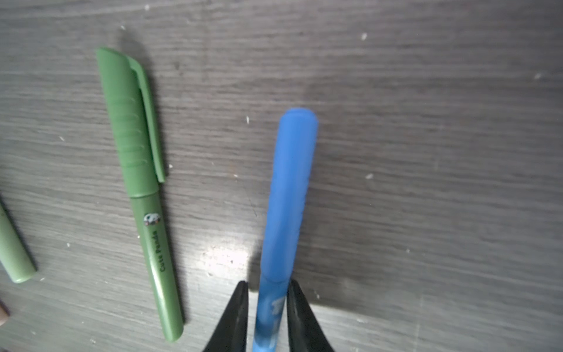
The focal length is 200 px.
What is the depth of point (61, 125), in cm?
10.5
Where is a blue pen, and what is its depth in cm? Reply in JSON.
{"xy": [270, 292], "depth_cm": 7.7}
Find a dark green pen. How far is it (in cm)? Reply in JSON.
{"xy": [126, 88], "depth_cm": 8.1}
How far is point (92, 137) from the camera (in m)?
0.102
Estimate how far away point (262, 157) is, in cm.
8.5
